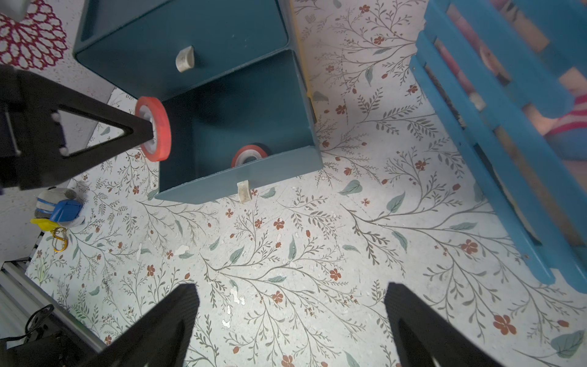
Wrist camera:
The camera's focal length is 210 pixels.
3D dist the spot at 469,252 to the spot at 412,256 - 6.2 cm.
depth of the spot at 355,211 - 29.5 cm.
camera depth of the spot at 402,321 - 8.8 cm.
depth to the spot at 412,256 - 26.1 cm.
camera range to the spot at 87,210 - 46.5 cm.
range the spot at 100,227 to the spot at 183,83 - 40.8 cm.
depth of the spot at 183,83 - 22.8 cm.
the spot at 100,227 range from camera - 44.0 cm.
